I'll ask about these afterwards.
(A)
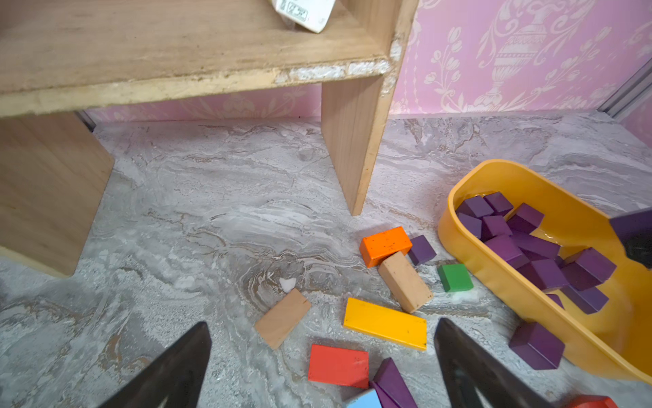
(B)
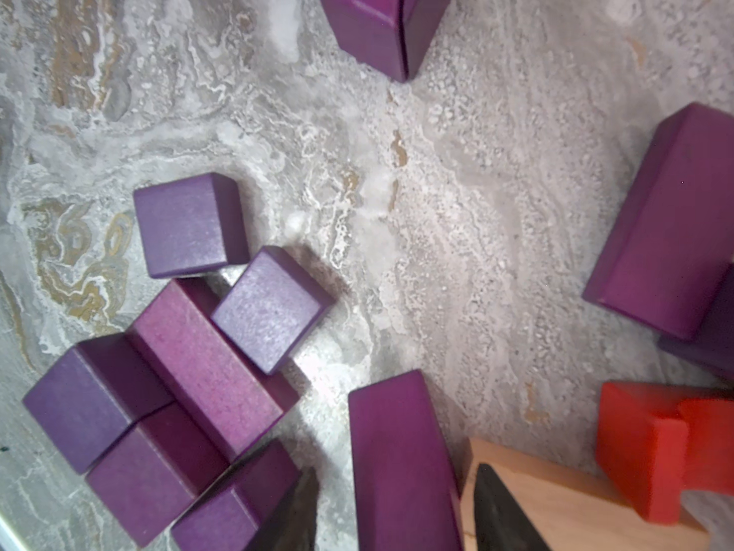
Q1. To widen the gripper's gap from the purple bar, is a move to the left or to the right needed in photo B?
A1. right

